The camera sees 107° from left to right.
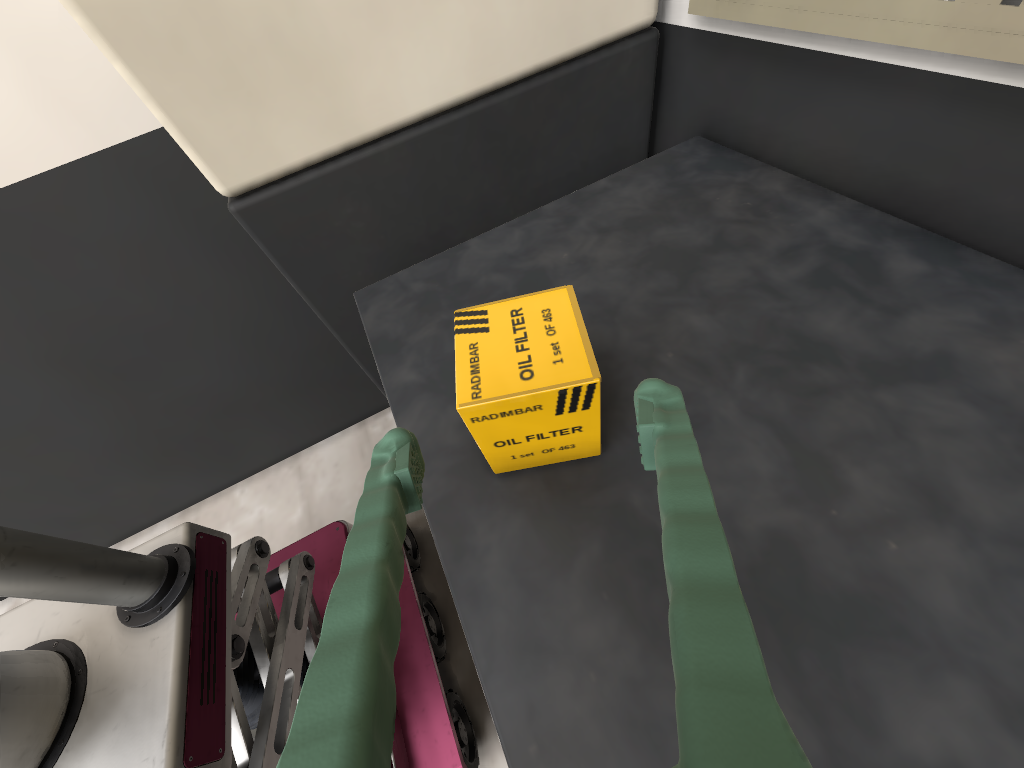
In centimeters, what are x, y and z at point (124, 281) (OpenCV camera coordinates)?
(-87.8, -23.2, 85.7)

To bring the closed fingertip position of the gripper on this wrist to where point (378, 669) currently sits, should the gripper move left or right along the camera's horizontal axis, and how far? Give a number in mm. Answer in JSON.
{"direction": "left", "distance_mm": 30}

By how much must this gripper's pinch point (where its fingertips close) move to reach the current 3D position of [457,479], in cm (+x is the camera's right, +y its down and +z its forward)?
(-5.0, 5.7, 13.1)

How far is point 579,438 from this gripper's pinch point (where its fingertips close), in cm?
10.4

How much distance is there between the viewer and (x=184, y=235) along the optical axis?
2.775 feet

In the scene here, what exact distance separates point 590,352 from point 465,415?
8.3 cm

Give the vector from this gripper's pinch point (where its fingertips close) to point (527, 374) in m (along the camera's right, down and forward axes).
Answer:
(0.003, -0.026, 0.052)

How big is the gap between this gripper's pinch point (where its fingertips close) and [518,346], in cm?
8.0

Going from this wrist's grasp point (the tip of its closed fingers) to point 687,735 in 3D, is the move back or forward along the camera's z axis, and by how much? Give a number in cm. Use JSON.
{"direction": "back", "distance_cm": 12.5}

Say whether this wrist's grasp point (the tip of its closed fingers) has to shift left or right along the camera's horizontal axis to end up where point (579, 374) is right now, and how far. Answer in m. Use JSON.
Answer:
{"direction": "right", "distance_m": 0.033}

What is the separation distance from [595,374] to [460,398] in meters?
0.08

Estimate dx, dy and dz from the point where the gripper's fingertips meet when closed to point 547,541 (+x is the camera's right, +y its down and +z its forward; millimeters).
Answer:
(19, 90, 91)

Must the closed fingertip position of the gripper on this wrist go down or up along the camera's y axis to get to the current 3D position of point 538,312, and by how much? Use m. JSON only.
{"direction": "up", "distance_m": 0.068}

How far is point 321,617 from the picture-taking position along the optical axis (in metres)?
0.85

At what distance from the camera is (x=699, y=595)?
65 mm

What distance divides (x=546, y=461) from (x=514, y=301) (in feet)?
0.40

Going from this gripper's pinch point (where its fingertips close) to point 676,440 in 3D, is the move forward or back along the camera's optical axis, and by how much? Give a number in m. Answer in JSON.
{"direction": "back", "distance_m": 0.056}

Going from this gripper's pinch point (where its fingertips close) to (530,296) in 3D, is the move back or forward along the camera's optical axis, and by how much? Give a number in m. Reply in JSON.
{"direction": "forward", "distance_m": 0.091}

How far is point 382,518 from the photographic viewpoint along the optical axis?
111 mm

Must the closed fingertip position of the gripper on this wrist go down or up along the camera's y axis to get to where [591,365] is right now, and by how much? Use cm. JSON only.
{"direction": "up", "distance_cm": 3.1}
